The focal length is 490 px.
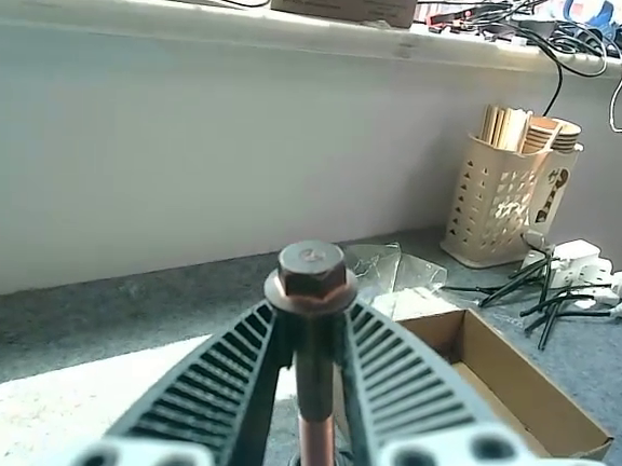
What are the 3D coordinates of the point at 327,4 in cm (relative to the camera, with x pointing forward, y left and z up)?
(51.3, -1.8, 24.2)

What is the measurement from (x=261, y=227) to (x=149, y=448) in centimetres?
49.3

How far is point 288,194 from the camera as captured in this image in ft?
1.860

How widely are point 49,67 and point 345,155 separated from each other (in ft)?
1.037

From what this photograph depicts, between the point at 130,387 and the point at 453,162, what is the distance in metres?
0.504

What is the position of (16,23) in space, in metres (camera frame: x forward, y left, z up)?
(0.347, 0.209, 0.149)

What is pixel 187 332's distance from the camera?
439mm

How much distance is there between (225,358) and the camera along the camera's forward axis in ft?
0.326

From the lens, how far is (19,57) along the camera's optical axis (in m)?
0.380

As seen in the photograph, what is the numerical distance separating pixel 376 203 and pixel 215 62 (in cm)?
28.5

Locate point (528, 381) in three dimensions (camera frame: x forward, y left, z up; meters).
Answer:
(0.385, -0.172, -0.117)

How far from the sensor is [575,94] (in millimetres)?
721

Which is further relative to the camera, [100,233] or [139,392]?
[100,233]

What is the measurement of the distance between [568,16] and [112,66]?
83.1 centimetres

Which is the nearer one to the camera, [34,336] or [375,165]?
[34,336]

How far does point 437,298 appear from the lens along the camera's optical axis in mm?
545

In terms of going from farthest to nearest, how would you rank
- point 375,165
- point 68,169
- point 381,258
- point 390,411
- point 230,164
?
point 375,165 > point 381,258 > point 230,164 > point 68,169 > point 390,411

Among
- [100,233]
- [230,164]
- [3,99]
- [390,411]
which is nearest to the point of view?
[390,411]

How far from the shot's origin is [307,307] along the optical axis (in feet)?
0.365

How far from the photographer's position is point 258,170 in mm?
532

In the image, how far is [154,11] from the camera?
0.379 meters

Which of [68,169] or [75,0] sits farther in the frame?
[68,169]

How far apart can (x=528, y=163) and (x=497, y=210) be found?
66 mm
